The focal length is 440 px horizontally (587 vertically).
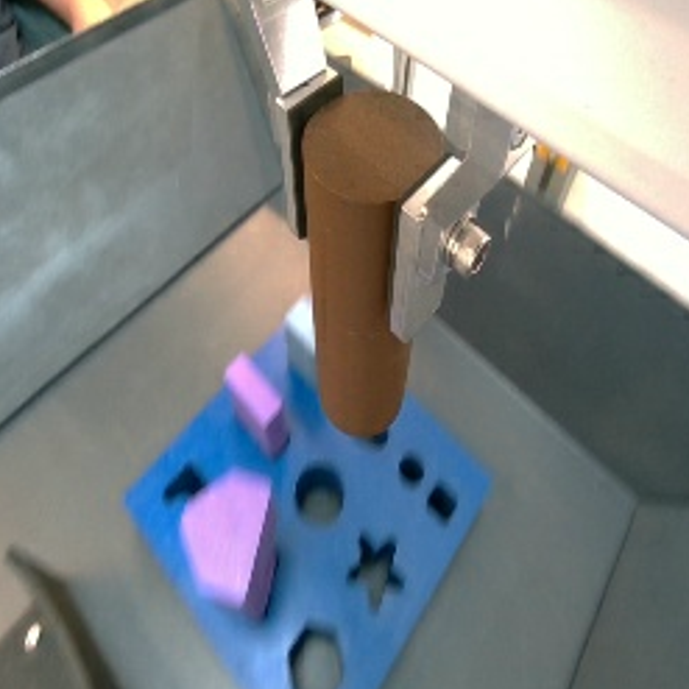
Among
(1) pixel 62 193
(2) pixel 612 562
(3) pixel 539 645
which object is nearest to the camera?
(3) pixel 539 645

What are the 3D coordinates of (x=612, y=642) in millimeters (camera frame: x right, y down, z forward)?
(223, 186, 361)

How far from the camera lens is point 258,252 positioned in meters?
0.56

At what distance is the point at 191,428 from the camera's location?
39.8 centimetres

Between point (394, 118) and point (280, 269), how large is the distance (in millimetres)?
436

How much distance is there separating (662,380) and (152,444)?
0.48 meters

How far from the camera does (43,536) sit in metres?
0.40

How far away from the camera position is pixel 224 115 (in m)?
0.57

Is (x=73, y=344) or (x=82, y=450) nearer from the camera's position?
(x=82, y=450)

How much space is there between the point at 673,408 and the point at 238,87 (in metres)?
0.56

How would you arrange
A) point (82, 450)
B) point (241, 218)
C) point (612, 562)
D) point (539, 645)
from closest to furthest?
point (539, 645) → point (612, 562) → point (82, 450) → point (241, 218)

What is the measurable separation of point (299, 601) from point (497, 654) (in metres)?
0.18

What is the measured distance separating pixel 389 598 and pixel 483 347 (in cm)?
24.3

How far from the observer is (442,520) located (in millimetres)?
409

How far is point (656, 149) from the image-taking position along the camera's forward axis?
0.06 meters

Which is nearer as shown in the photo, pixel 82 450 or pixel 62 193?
pixel 82 450

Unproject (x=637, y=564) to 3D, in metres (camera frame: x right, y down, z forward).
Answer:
(0.262, 0.148, 0.388)

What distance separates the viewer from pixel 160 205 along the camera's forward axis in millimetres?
526

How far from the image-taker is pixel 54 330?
1.536 ft

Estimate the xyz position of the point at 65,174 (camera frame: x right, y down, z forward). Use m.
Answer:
(-0.309, -0.142, 0.475)

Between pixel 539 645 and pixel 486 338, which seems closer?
pixel 539 645

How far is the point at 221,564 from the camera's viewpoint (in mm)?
252

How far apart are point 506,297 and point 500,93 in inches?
15.93
